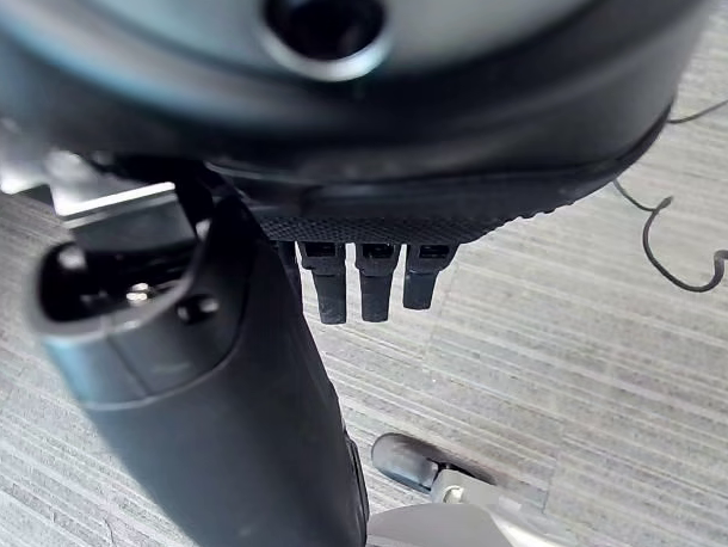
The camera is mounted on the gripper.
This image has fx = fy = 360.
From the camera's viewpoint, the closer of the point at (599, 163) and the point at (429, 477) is the point at (599, 163).
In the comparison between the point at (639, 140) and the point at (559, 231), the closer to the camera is the point at (639, 140).
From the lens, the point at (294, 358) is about 0.066m away.
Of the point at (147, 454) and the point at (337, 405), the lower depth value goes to the point at (147, 454).
